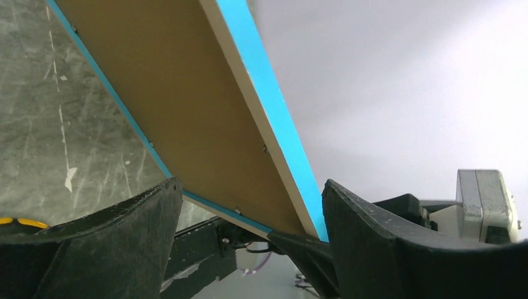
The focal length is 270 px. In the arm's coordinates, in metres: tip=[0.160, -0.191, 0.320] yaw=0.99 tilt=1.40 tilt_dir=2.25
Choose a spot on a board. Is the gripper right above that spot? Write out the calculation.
Board: pixel (175, 52)
Going straight down, the gripper lands at: (10, 208)
Gap right in the image ≈ -0.007 m (measured parallel to the ground, though from here the point appears right of the landing spot)
Gap up in the image ≈ 0.110 m
Image right, in the arm's axes = (cos(yaw), sin(yaw)) = (cos(0.99), sin(0.99)) = (0.549, 0.836)
Image up, in the arm's axes = (-sin(yaw), cos(yaw)) = (-0.836, 0.549)
Move = gap right · image right + gap up · image up = -0.007 · (0.549, 0.836) + 0.110 · (-0.836, 0.549) = (-0.096, 0.055) m
Goal = tip + move = (0.160, -0.191) + (-0.096, 0.055) = (0.064, -0.136) m
Distance to move = √((-0.096)² + 0.055²) = 0.111 m
Lined up (within 0.02 m)? 0.111 ≥ 0.02, so no
